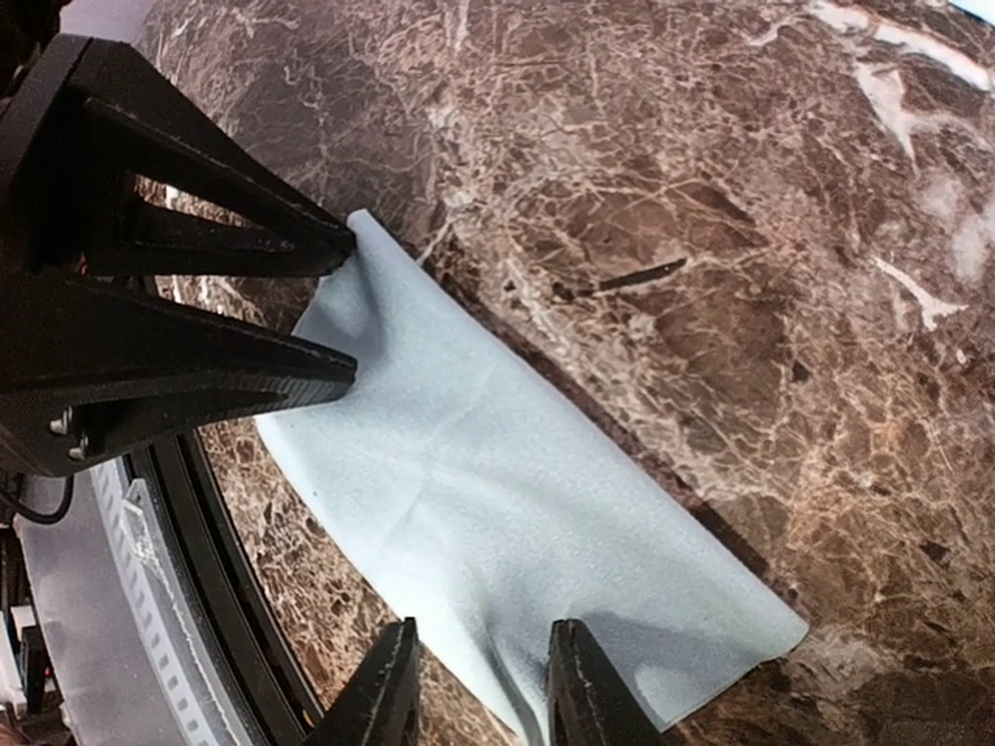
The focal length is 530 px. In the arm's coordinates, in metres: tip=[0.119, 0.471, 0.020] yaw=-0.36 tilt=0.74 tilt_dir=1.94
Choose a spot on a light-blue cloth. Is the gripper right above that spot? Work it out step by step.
Light-blue cloth: at (488, 512)
Where the gripper would land: (510, 627)
Gap right in the picture ≈ -0.005 m
Gap up in the picture ≈ 0.025 m
Picture right, in the arm's axes = (cos(yaw), sin(yaw)) = (cos(-0.36), sin(-0.36)) = (0.936, -0.352)
Picture up, in the arm's axes = (-sin(yaw), cos(yaw)) = (0.352, 0.936)
Move = gap right · picture right + gap up · picture up = -0.005 · (0.936, -0.352) + 0.025 · (0.352, 0.936) = (0.004, 0.025) m
New position = tip + move = (0.119, 0.471) + (0.004, 0.025) = (0.123, 0.496) m
Length of the move = √(0.004² + 0.025²) = 0.025 m
Lined up (within 0.02 m)? 0.025 ≥ 0.02, so no
